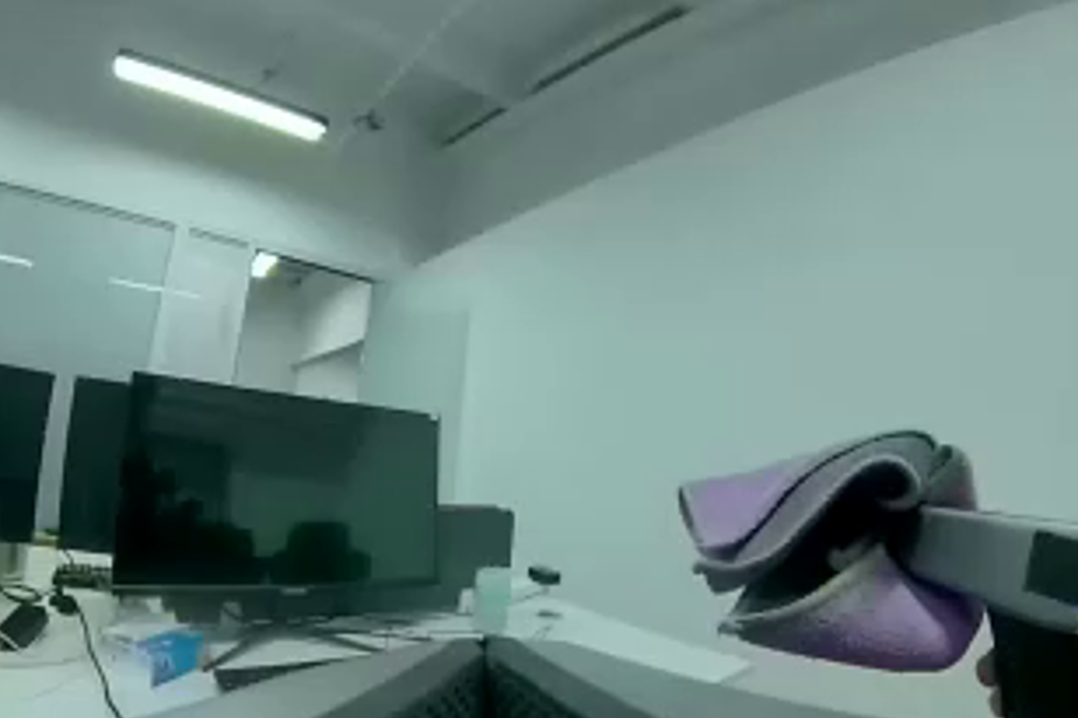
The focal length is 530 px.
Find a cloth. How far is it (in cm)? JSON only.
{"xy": [852, 597], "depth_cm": 16.4}
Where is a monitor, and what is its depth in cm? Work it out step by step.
Pixel: (246, 485)
Edges: (274, 394), (274, 590)
Span in the image = 590 - 394 = 196 px
Physical span: about 36.9 cm
Depth = focal length * physical span / span in the image = 530 * 36.9 / 196 = 99.8 cm
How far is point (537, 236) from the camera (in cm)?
299.1
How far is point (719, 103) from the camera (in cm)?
223.6
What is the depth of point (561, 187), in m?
3.00
